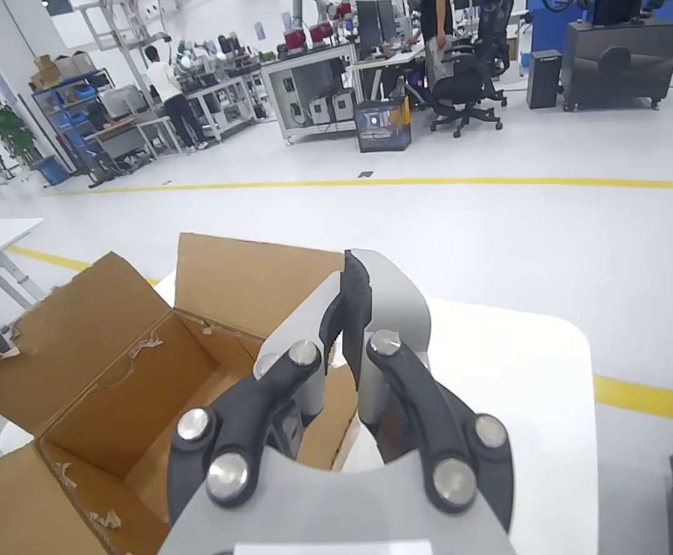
The distance between the lens and the surface at (58, 440) is 0.4 metres.
The surface at (129, 241) is at a depth of 2.7 metres.
In this image, the depth of the surface at (339, 223) is roughly 2.1 metres.
The distance between the lens and the surface at (301, 156) is 3.5 metres.
Going straight from the surface at (381, 249) to the surface at (58, 440) covers 1.6 metres.
